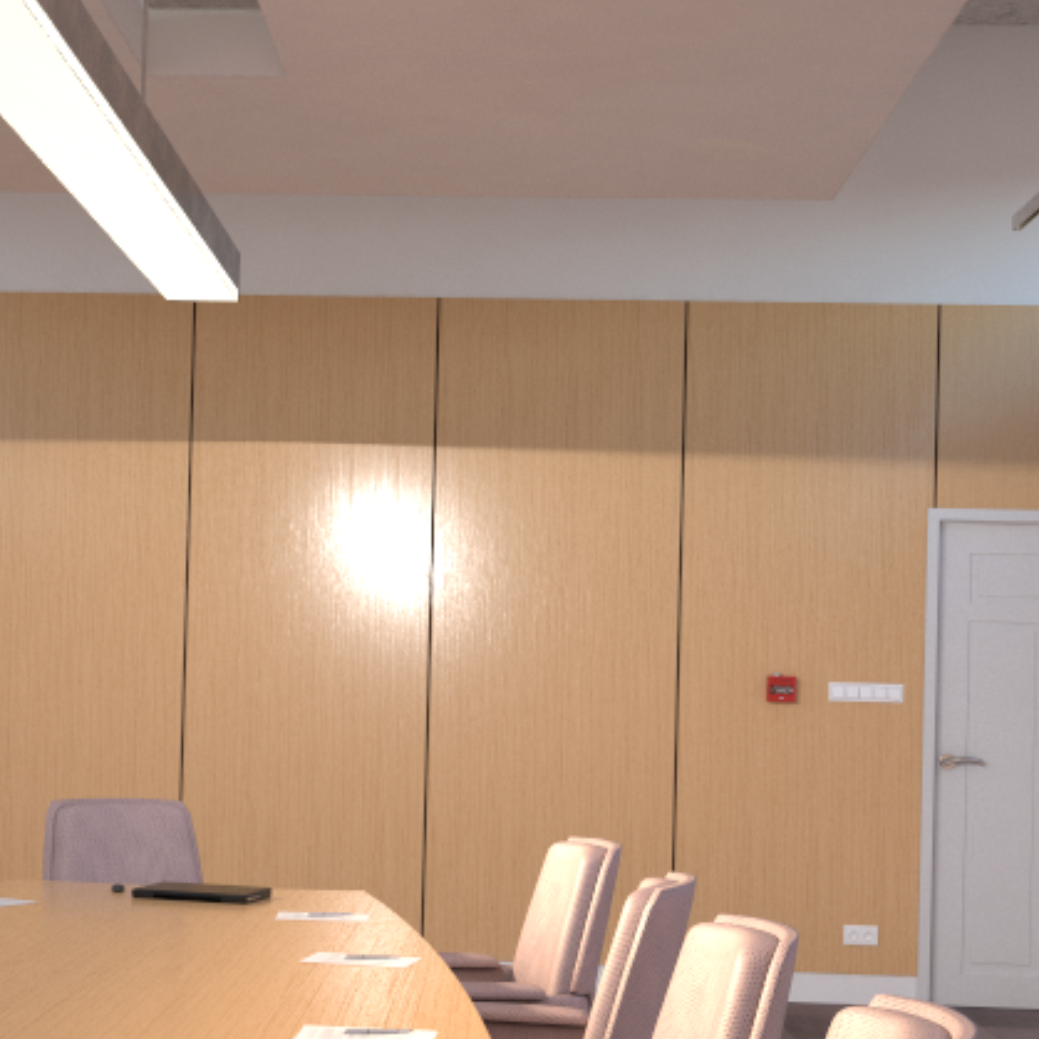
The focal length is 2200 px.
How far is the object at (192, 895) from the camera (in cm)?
593.7
